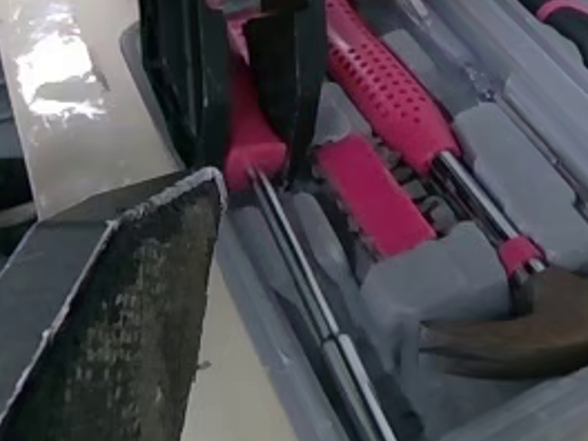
**How much distance separates the camera from the hammer near (557, 312)?**
217 millimeters

**How far away does the point at (422, 359) sit from the point where this was shot?**
223 millimeters

**How long would a straight line from the hammer near (557, 312) to the point at (368, 54) be?**
113 millimeters

**Let me know the depth of the point at (402, 437).**
209 millimeters

**Report the depth value at the point at (165, 188).**
93 millimeters

**distance camera the point at (368, 54)**
286 millimeters

